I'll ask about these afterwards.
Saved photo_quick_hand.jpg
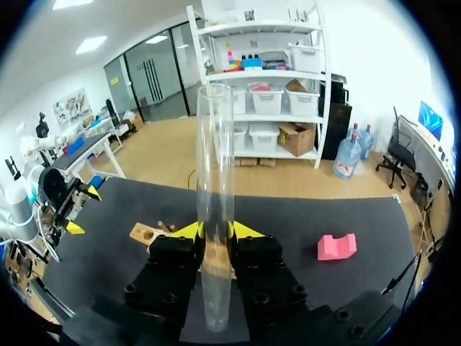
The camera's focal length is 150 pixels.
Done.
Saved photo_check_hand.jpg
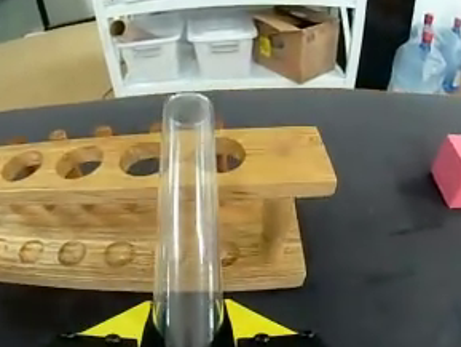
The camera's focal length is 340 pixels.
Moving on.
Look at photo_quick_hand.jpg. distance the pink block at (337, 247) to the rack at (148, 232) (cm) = 37
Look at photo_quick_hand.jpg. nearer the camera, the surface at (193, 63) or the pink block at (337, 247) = pink block at (337, 247)
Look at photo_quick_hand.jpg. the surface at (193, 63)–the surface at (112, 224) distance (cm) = 332
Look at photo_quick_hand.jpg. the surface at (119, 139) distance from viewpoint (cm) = 279
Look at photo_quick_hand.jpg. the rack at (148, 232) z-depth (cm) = 25
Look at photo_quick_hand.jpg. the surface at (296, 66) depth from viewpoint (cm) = 93
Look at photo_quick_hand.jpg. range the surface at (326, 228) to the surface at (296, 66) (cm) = 123
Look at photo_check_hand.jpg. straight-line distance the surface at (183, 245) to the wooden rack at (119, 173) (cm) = 5
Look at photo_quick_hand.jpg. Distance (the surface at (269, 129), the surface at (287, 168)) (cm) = 47
